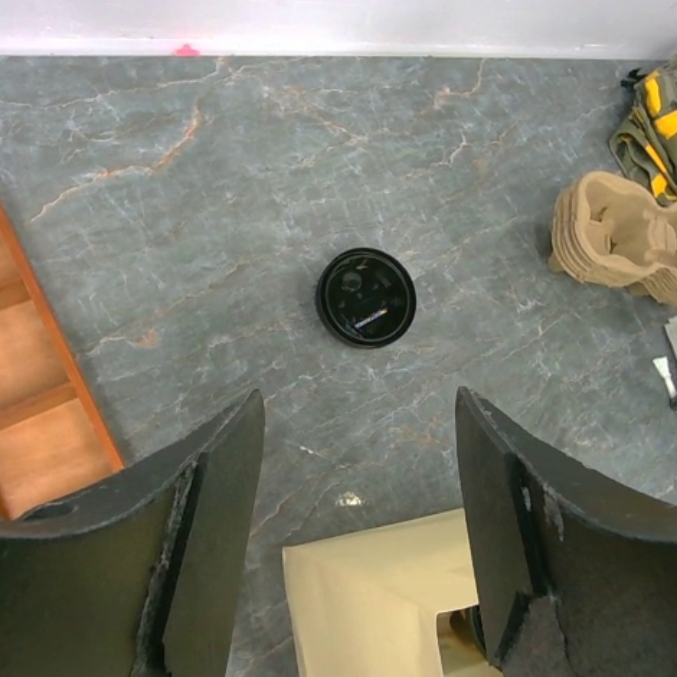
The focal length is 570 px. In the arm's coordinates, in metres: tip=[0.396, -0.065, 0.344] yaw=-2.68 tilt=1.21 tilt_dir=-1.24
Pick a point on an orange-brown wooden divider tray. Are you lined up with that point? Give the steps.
Orange-brown wooden divider tray: at (20, 440)
Where the gripper would land if lowered vertically: (234, 478)
Gap right in the picture: about -0.155 m
Gap up in the picture: about 0.023 m
Picture right, in the arm's axes = (cos(yaw), sin(yaw)) = (cos(-2.68), sin(-2.68)) = (-0.895, -0.445)
Picture up, in the arm's axes = (-sin(yaw), cos(yaw)) = (0.445, -0.895)
Move = gap right * picture right + gap up * picture up = -0.155 * (-0.895, -0.445) + 0.023 * (0.445, -0.895) = (0.149, 0.048) m
Goal = tip + move = (0.396, -0.065) + (0.149, 0.048) = (0.545, -0.017) m
Distance to move = sqrt(0.149^2 + 0.048^2) = 0.157 m
Lined up (within 0.02 m)? 0.157 >= 0.02, so no
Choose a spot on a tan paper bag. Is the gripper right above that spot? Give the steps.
Tan paper bag: at (373, 594)
Where the gripper would land if lowered vertically: (234, 478)
Gap right in the picture: about 0.047 m
Gap up in the picture: about -0.063 m
Picture right, in the arm's axes = (cos(yaw), sin(yaw)) = (cos(-2.68), sin(-2.68)) = (-0.895, -0.445)
Picture up, in the arm's axes = (-sin(yaw), cos(yaw)) = (0.445, -0.895)
Move = gap right * picture right + gap up * picture up = 0.047 * (-0.895, -0.445) + (-0.063) * (0.445, -0.895) = (-0.070, 0.035) m
Goal = tip + move = (0.396, -0.065) + (-0.070, 0.035) = (0.326, -0.030) m
Distance to move = sqrt((-0.070)^2 + 0.035^2) = 0.078 m
Lined up (within 0.02 m)? 0.078 >= 0.02, so no
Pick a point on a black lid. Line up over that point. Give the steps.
Black lid: at (366, 296)
Where the gripper would land if lowered vertically: (234, 478)
Gap right in the picture: about 0.106 m
Gap up in the picture: about 0.161 m
Picture right, in the arm's axes = (cos(yaw), sin(yaw)) = (cos(-2.68), sin(-2.68)) = (-0.895, -0.445)
Picture up, in the arm's axes = (-sin(yaw), cos(yaw)) = (0.445, -0.895)
Move = gap right * picture right + gap up * picture up = 0.106 * (-0.895, -0.445) + 0.161 * (0.445, -0.895) = (-0.023, -0.191) m
Goal = tip + move = (0.396, -0.065) + (-0.023, -0.191) = (0.373, -0.256) m
Distance to move = sqrt((-0.023)^2 + (-0.191)^2) = 0.192 m
Lined up to begin with (within 0.02 m)? 0.192 >= 0.02, so no
